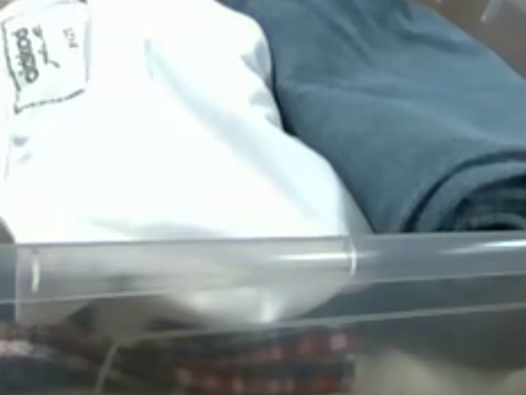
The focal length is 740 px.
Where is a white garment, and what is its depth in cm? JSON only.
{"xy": [120, 143], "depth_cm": 23.8}
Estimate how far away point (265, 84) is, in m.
0.30
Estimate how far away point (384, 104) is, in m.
0.29
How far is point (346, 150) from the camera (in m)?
0.27
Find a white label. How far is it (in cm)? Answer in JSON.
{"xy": [46, 30], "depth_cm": 27.5}
